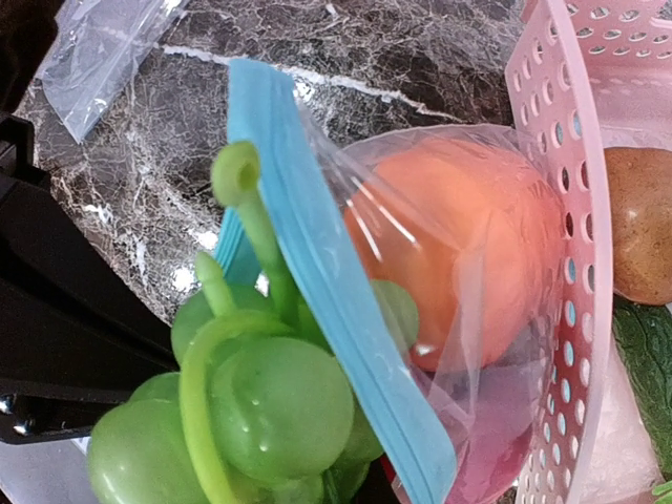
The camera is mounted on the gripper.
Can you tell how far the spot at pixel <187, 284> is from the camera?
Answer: 7.5 in
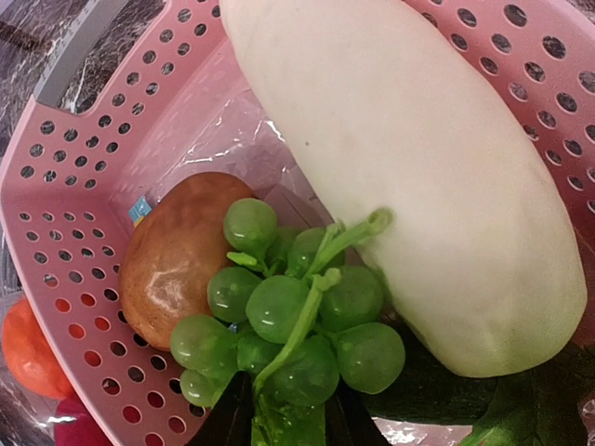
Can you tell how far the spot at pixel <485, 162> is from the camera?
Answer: 2.4 in
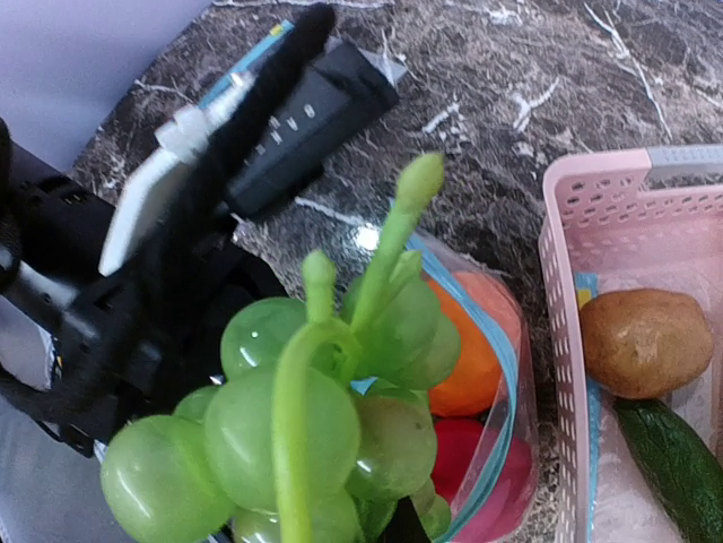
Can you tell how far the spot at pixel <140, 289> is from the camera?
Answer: 3.6 in
